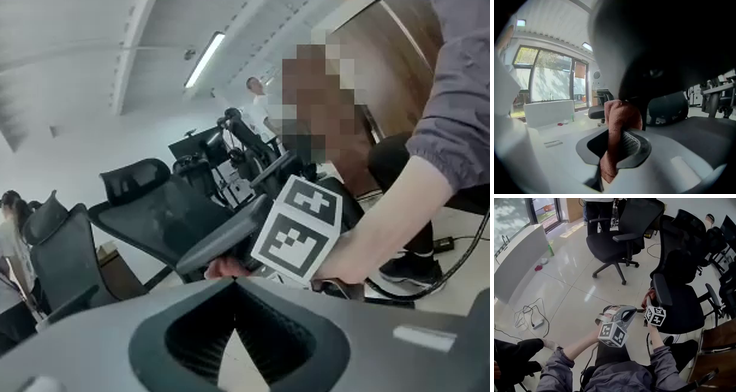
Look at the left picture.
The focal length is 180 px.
### What's the camera's distance to the surface at <177, 148>? No need to be exact. Answer in a sentence.
The range from the camera to the surface at <177, 148> is 2.9 metres.

### which is deeper the armrest seen at <224, 237> or the surface at <211, 50>
Answer in a sentence.
Seen from the camera, of the armrest seen at <224, 237> and the surface at <211, 50> the further one is the surface at <211, 50>.

### Tell me whether the surface at <214, 243> is closer to the camera than the surface at <77, 114>.
Yep.

### Depth reading at the surface at <267, 57>? No need to be exact. Answer in a sentence.
Seen from the camera, the surface at <267, 57> lies at a depth of 3.7 metres.

### Give me the depth of the surface at <244, 109>. No need to be exact. Answer in a sentence.
Relative to the camera, the surface at <244, 109> sits at a depth of 4.8 metres.

